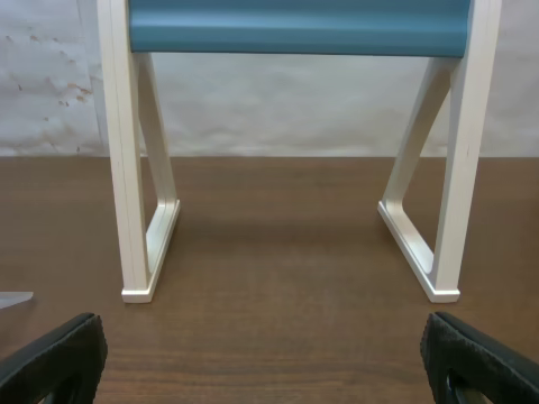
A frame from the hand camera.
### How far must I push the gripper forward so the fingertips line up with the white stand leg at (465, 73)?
0.220 metres

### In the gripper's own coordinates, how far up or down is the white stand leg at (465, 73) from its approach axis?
0.030 metres up

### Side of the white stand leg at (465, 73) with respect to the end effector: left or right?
Right

